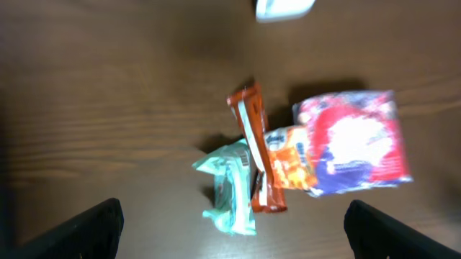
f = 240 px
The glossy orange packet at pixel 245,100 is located 0.233m from the end effector's fingertips.
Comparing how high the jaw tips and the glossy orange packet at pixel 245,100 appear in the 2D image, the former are lower.
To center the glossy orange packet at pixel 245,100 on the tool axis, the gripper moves 0.018m right and 0.031m down.
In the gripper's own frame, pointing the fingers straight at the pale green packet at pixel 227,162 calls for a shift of 0.005m left and 0.085m down.
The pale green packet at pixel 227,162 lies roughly 0.182m from the fingertips.
